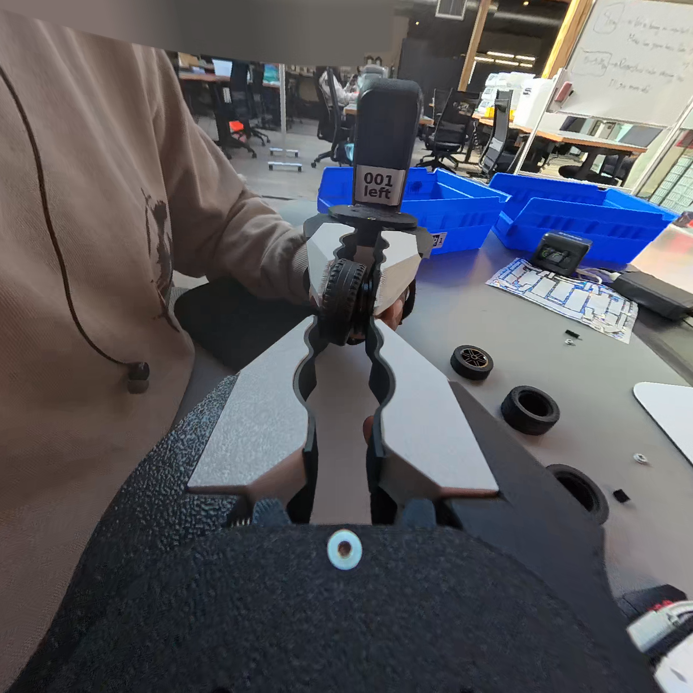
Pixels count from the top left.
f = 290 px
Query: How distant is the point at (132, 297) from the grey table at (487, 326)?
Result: Around 38.8 centimetres
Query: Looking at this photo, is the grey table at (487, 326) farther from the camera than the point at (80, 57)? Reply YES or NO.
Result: YES
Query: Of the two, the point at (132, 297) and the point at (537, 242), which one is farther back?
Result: The point at (537, 242)
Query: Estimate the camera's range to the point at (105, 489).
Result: Around 17.1 centimetres
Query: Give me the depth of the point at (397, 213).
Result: Around 24.5 centimetres
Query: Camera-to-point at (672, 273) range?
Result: Around 245.4 centimetres
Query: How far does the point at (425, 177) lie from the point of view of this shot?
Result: Around 64.9 centimetres
